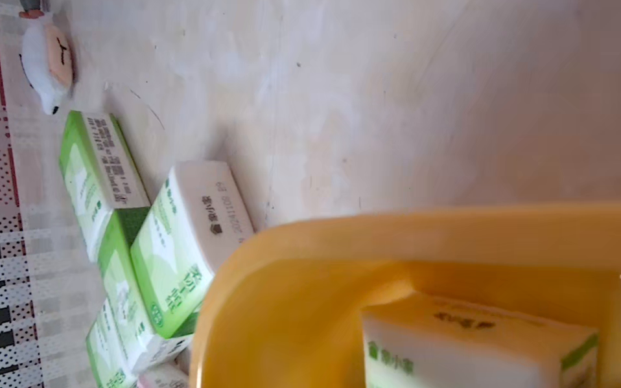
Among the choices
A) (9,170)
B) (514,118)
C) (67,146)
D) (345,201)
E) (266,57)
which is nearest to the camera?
(514,118)

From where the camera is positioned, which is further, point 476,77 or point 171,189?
point 171,189

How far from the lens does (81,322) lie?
43.5cm

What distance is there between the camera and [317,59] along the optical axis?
0.548 ft

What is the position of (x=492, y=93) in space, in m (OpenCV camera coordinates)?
(0.049, -0.025, 0.113)

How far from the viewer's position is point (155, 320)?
225mm

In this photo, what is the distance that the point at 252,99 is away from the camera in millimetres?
201

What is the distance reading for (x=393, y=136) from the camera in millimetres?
140

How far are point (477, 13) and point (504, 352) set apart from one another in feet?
0.273

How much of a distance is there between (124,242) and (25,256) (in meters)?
0.472

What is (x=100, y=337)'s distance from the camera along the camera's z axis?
295 millimetres

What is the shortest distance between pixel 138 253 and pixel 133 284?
19mm

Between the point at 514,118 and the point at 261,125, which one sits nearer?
the point at 514,118

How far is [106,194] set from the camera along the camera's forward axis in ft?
0.896

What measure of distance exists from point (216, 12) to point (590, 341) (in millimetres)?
198

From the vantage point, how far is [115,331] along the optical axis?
0.892 feet

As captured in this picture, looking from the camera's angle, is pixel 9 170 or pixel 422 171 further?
pixel 9 170

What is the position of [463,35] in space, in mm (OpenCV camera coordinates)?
(43, -40, 120)

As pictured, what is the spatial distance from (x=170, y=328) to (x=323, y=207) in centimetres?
10.5

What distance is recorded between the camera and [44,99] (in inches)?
14.25

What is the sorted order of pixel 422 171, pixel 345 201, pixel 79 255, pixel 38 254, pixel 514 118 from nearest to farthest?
pixel 514 118
pixel 422 171
pixel 345 201
pixel 79 255
pixel 38 254

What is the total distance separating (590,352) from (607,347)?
14 mm

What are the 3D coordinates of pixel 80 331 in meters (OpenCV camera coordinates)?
(-0.219, 0.126, 0.444)
